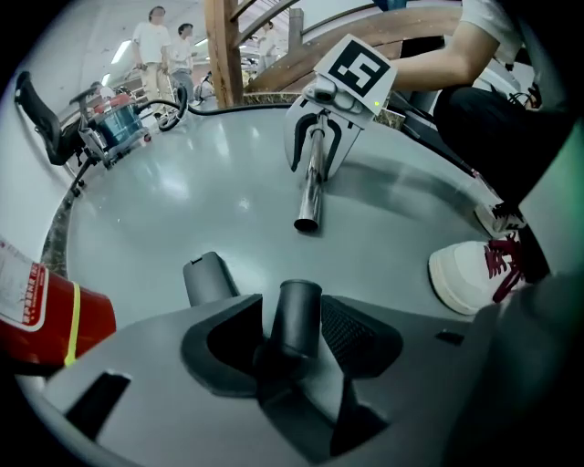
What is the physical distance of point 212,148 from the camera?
360mm

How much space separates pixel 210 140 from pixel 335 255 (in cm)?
57.0

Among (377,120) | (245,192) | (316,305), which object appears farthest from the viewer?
(377,120)

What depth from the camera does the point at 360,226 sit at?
19.6cm

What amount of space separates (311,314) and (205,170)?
35.6cm

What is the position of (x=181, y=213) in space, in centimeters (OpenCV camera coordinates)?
(-19.4, -3.0, 20.3)

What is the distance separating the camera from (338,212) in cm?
21.1

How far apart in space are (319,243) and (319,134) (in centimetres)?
34.1

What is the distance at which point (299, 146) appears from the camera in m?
0.21

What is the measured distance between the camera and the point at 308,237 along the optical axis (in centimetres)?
18.3

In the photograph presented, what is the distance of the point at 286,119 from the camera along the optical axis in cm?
17.3

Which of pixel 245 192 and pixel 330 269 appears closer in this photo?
pixel 330 269

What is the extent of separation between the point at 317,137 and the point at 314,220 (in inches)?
11.52

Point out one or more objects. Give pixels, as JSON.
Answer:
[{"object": "wooden stair post", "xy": [224, 45]}]

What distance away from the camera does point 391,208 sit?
0.728 ft

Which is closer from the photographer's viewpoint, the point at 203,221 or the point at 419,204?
the point at 203,221

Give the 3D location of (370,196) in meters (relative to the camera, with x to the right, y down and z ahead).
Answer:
(0.151, -0.066, 0.237)

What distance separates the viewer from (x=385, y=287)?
14.4 cm
